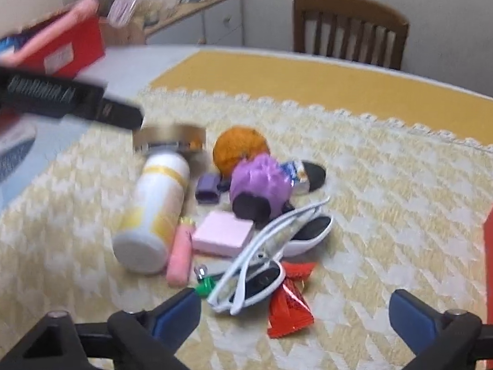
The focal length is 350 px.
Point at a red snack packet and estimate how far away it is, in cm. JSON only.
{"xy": [289, 313], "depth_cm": 22.2}
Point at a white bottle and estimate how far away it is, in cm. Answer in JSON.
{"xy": [142, 242], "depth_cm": 22.9}
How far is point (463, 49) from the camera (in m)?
1.038
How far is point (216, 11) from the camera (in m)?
0.964
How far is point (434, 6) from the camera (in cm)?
96.4
